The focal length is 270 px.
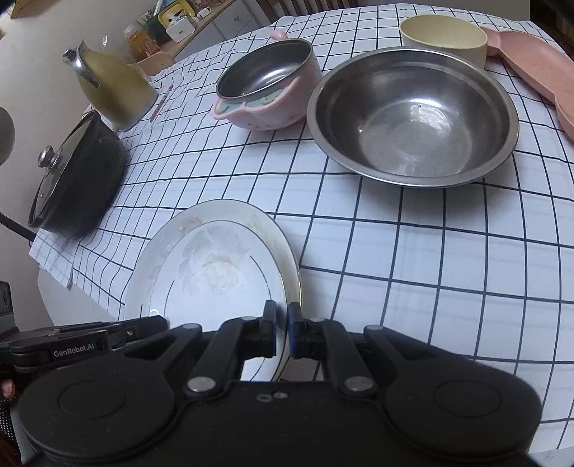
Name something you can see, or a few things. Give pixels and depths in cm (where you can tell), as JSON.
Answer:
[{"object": "black lidded pot", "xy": [75, 176], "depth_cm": 33.8}, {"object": "pink tray", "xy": [538, 68]}, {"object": "cream bowl", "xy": [445, 40]}, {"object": "large steel bowl", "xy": [412, 118], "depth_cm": 23.2}, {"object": "pink steel-lined bowl", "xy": [269, 89], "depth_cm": 23.0}, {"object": "yellow kettle", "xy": [111, 86], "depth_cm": 44.9}]

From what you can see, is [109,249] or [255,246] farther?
[109,249]

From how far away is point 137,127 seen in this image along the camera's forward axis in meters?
0.529

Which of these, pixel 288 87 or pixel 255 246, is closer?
pixel 255 246

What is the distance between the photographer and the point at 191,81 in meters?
0.505

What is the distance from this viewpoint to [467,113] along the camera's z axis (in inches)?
7.56

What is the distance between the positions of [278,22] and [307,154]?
1.477ft

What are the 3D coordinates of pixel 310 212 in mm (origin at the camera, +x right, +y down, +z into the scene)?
(26, -29, 242)

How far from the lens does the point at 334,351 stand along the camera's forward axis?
0.243 feet

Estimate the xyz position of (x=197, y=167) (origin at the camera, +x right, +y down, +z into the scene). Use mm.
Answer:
(-116, -106, 344)

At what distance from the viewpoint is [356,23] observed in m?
0.351

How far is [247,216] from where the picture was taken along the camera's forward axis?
203 millimetres

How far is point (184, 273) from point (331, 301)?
129 mm

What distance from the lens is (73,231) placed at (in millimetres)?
400

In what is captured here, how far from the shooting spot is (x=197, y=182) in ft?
1.082

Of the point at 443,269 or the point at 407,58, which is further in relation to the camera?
the point at 407,58

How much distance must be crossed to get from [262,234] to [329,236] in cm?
6.3

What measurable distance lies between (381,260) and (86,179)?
0.464 meters
